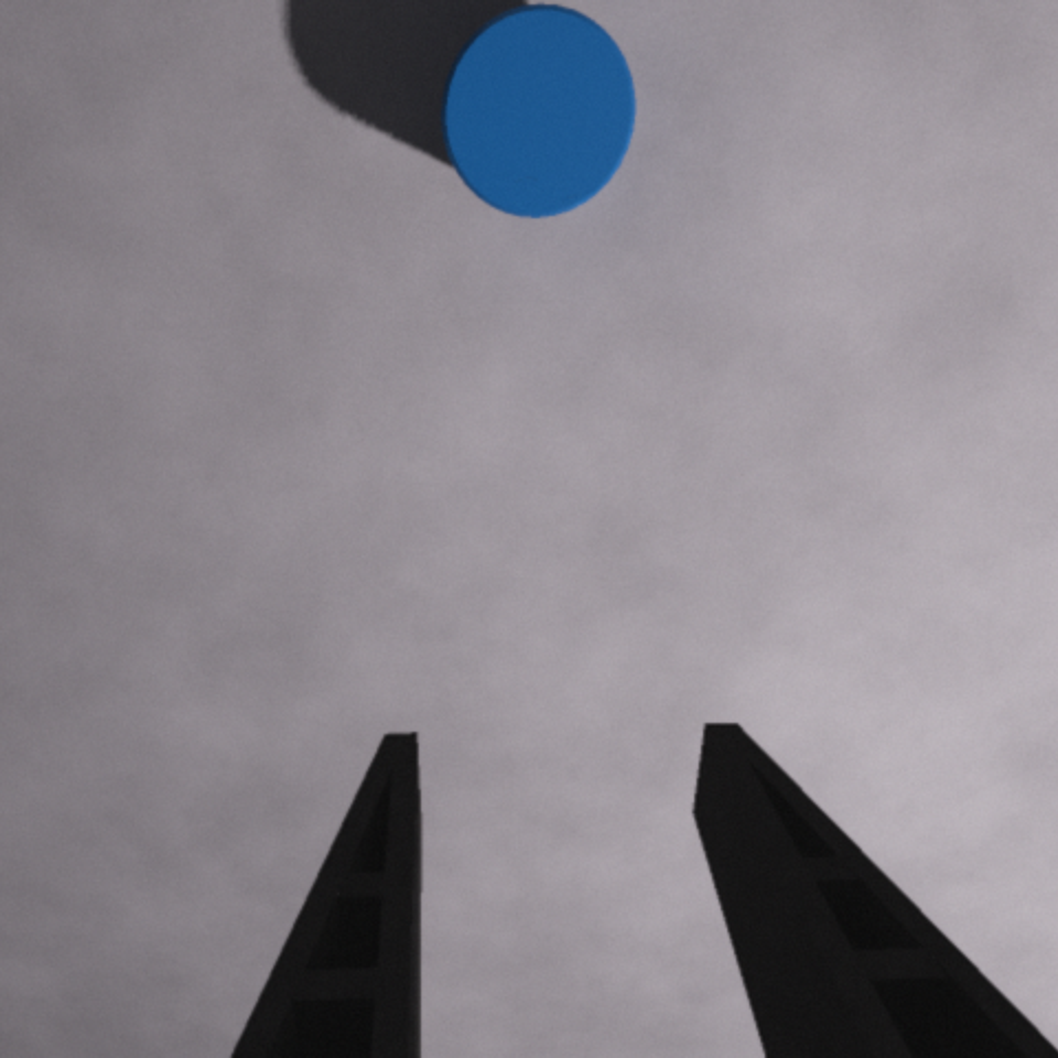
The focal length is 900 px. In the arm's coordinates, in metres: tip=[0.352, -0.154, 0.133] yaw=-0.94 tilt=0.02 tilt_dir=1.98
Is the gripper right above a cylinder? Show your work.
Cylinder: pixel (538, 111)
Spot straight below the gripper: (492, 334)
Gap right in the picture ~ 0.007 m
Gap up in the picture ~ 0.052 m
Picture right, in the arm's axes = (cos(yaw), sin(yaw)) = (cos(-0.94), sin(-0.94)) = (0.590, -0.808)
Picture up, in the arm's axes = (-sin(yaw), cos(yaw)) = (0.808, 0.590)
Move = gap right * picture right + gap up * picture up = 0.007 * (0.590, -0.808) + 0.052 * (0.808, 0.590) = (0.046, 0.025) m
Target = tip + move = (0.352, -0.154) + (0.046, 0.025) = (0.398, -0.129) m
Length of the move = sqrt(0.046**2 + 0.025**2) = 0.052 m
Lined up (within 0.02 m)? 0.052 >= 0.02, so no
